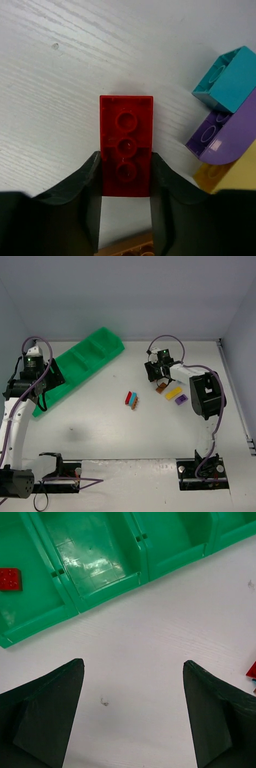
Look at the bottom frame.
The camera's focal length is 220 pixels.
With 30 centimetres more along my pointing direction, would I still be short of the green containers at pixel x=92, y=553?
no

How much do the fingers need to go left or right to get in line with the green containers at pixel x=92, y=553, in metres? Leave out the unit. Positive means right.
-0.073

